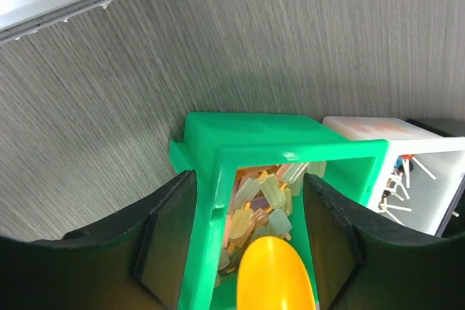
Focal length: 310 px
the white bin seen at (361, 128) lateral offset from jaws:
right by 8.8 centimeters
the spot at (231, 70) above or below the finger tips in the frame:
above
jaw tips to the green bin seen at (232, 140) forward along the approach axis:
1.8 centimeters
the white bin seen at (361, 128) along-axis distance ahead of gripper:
8.2 centimeters
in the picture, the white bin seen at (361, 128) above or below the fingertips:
above
